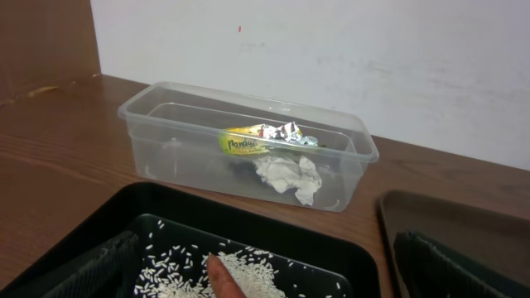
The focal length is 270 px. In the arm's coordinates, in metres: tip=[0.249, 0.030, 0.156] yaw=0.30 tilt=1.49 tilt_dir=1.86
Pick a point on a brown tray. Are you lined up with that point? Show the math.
Brown tray: pixel (489, 235)
Spot straight below the gripper: below the image
Gap right in the image ≈ 0.342 m
Gap up in the image ≈ 0.194 m
Image right, in the arm's axes = (cos(yaw), sin(yaw)) = (cos(0.30), sin(0.30)) = (0.955, 0.296)
Image up, in the arm's axes = (-sin(yaw), cos(yaw)) = (-0.296, 0.955)
Move = gap right × image right + gap up × image up = 0.342 × (0.955, 0.296) + 0.194 × (-0.296, 0.955) = (0.269, 0.287) m
Target = tip + move = (0.249, 0.030) + (0.269, 0.287) = (0.518, 0.317) m
Length of the move = √(0.269² + 0.287²) = 0.393 m
Lined up (within 0.02 m)? 0.393 ≥ 0.02, so no
